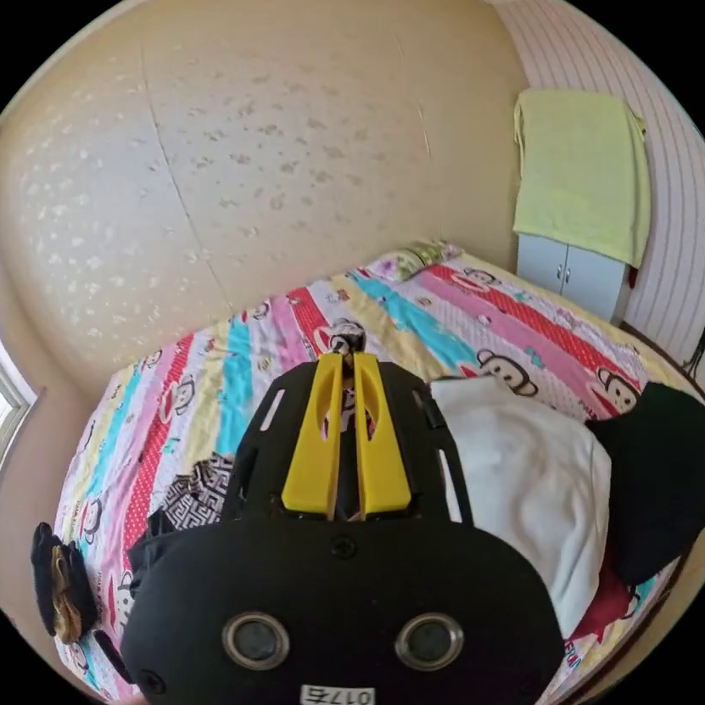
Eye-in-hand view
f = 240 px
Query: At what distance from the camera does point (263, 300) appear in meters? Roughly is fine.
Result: 1.4 m.
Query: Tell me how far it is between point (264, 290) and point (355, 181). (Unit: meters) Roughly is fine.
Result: 0.9 m.
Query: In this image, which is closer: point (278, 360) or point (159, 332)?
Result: Point (278, 360).
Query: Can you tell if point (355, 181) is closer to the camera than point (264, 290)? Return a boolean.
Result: True
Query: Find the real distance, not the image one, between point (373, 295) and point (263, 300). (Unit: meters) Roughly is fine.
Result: 0.7 m.
